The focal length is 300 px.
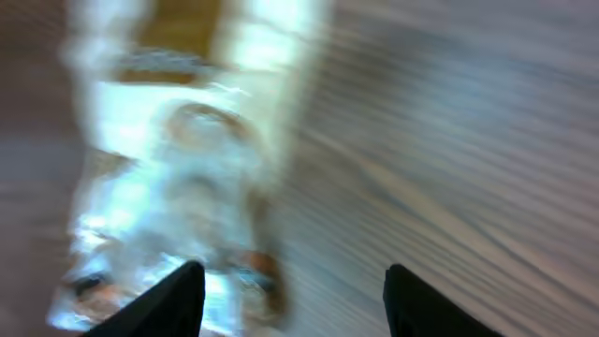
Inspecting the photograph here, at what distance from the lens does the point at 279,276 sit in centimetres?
19.9

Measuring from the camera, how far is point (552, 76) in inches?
5.58

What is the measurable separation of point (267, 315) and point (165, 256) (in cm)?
7.8

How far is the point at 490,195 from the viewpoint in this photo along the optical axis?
0.515ft

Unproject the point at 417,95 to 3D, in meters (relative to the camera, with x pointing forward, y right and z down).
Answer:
(0.158, 0.063, -0.038)

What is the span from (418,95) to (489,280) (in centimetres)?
10.8

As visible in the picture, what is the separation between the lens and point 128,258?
19.1 cm

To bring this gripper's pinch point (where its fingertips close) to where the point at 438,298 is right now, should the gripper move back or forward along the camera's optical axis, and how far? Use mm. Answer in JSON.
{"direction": "back", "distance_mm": 26}

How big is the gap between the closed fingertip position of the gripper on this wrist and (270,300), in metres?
0.117

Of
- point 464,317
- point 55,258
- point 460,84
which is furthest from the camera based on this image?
point 55,258

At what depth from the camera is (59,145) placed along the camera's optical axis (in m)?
0.229

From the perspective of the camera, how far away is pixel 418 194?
16.7cm

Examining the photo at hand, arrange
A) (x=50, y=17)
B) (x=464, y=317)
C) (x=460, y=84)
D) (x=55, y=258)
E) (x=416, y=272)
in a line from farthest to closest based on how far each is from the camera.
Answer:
1. (x=55, y=258)
2. (x=50, y=17)
3. (x=416, y=272)
4. (x=460, y=84)
5. (x=464, y=317)

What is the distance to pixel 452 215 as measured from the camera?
0.164 metres

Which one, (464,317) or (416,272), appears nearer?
(464,317)

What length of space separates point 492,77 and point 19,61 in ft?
1.035

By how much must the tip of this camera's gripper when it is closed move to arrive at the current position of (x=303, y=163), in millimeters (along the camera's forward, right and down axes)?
(86, 4, -37)

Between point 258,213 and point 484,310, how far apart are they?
14.1 centimetres

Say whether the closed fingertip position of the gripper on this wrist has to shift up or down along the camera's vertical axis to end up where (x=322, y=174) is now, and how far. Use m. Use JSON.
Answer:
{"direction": "up", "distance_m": 0.031}

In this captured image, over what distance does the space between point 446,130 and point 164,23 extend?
177 mm

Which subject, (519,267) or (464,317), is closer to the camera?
(464,317)

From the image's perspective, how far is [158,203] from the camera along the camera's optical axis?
0.183m

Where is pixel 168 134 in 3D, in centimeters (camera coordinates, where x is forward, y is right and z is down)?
(17.8, -7.6, -1.9)

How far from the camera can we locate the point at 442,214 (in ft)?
0.542

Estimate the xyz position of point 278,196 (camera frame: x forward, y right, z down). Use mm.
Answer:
(189, -11, 18)

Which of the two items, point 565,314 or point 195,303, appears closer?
point 195,303

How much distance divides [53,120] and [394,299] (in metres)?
0.264
